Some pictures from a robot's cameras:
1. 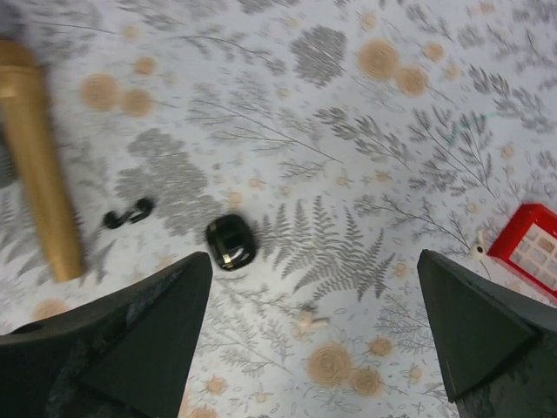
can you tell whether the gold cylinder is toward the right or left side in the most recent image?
left
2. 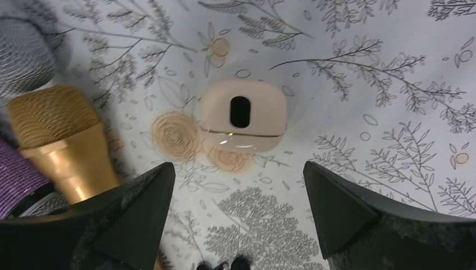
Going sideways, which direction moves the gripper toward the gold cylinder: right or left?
left
